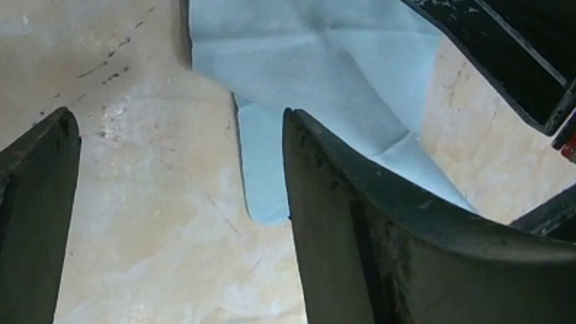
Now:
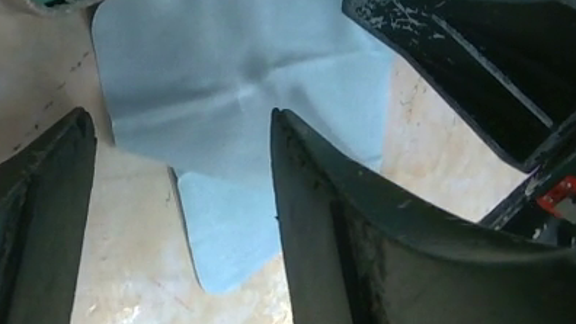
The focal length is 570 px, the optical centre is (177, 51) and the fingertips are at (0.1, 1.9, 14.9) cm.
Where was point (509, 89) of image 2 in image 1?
[532, 55]
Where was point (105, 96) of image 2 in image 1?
[189, 21]
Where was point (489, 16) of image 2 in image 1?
out of view
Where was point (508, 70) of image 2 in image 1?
[531, 37]
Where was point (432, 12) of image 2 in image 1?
out of view
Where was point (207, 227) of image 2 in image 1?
[259, 160]
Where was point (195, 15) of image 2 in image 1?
out of view
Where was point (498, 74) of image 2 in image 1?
[522, 42]
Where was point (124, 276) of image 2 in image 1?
[185, 188]
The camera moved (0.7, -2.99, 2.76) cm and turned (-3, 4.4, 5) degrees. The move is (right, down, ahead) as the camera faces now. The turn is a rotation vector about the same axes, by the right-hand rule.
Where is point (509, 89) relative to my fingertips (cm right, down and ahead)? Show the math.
In image 1: (532, 55)
Lens distortion: small
Without the rotation = (532, 55) rotated by (3, -4.4, -5) degrees = (472, -2)
Parallax in y = -2 − 89 = -91 px
Pixels from centre = -2 − 51 = -53 px
Depth = (focal length × move down − pixels from centre × move ahead) / parallax = (570 × (-2.99) − (-53) × 2.76) / (-91) = (-1704.3 − (-146.28)) / (-91) = -1558.02 / (-91) = 17.1 cm
Right of the camera = (x − centre x) × depth / focal length = (509 − 177) × 17.1 / 570 = 10.0 cm
Down from the camera = (y − centre y) × depth / focal length = (89 − 51) × 17.1 / 570 = 1.1 cm
Offset = (right, down, depth) − fingertips = (10.0, 1.1, 17.1) − (0.1, 1.9, 14.9) = (9.9, -0.8, 2.2) cm
Between the fingers? no
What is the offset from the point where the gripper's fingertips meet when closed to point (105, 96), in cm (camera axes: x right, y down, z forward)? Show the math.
In image 1: (189, 21)
Lens distortion: small
Without the rotation = (189, 21) rotated by (3, -4.4, -5) degrees = (141, -8)
Parallax in y = -8 − 96 = -104 px
Pixels from centre = -8 − 51 = -59 px
Depth = (focal length × move down − pixels from centre × move ahead) / parallax = (570 × (-2.99) − (-59) × 2.76) / (-104) = (-1704.3 − (-162.84)) / (-104) = -1541.46 / (-104) = 14.8 cm
Right of the camera = (x − centre x) × depth / focal length = (105 − 177) × 14.8 / 570 = -1.9 cm
Down from the camera = (y − centre y) × depth / focal length = (96 − 51) × 14.8 / 570 = 1.2 cm
Offset = (right, down, depth) − fingertips = (-1.9, 1.2, 14.8) − (0.1, 1.9, 14.9) = (-2.0, -0.7, -0.1) cm
Between the fingers? yes
